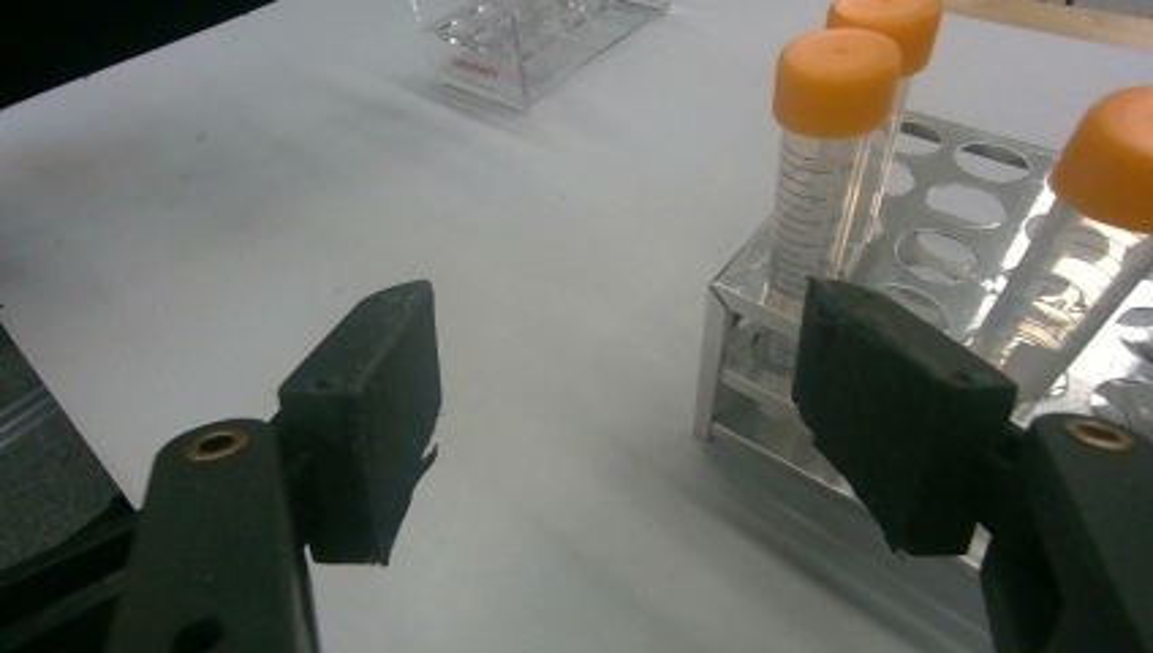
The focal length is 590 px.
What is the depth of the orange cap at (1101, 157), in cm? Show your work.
Physical span ≈ 1.7 cm
Edge pixels: (1101, 102), (1101, 219)
Apparent span = 219 - 102 = 117 px
Depth = focal length * physical span / apparent span = 590 * 1.7 / 117 = 8.6 cm
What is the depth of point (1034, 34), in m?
0.354
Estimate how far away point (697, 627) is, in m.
0.164
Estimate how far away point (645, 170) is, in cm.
29.9
